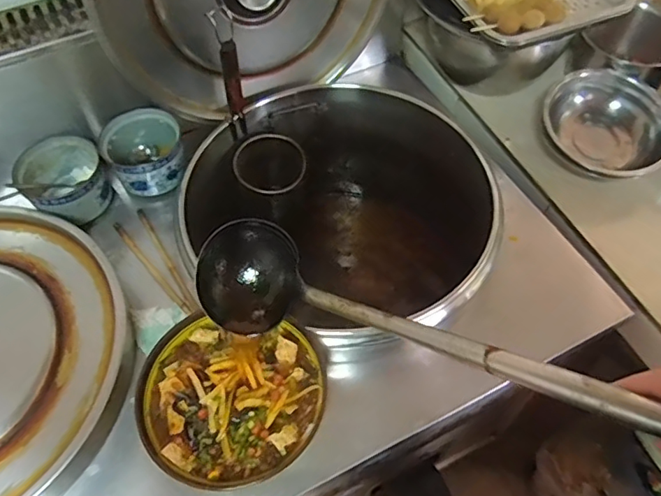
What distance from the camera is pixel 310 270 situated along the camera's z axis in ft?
3.51

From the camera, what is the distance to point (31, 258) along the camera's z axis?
2.508 feet

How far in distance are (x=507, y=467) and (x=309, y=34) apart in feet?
3.70

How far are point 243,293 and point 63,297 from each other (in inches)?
11.01

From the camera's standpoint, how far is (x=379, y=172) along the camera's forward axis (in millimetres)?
1063

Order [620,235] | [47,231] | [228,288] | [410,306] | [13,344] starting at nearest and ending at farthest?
1. [228,288]
2. [13,344]
3. [47,231]
4. [620,235]
5. [410,306]

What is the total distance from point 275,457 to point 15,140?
674 millimetres

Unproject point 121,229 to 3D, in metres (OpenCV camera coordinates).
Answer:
(-0.321, -0.028, 0.840)

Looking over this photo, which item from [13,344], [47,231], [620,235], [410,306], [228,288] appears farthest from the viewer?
[410,306]

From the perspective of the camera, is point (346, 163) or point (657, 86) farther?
point (346, 163)

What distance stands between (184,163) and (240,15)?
0.24 meters

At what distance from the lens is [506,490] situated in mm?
1356

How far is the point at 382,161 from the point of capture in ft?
3.42

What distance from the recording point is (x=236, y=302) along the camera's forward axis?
62.0cm

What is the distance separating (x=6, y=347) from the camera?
697 mm

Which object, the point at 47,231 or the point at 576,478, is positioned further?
the point at 576,478

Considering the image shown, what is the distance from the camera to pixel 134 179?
2.721 feet

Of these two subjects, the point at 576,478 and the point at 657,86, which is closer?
the point at 657,86

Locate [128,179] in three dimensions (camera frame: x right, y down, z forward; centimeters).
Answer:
(-30.6, -10.5, 83.0)

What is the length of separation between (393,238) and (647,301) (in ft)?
1.51

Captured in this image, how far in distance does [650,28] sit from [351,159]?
58.6 cm

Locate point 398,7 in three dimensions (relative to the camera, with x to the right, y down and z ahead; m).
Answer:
(0.134, -0.472, 1.071)

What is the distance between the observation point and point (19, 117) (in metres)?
0.88
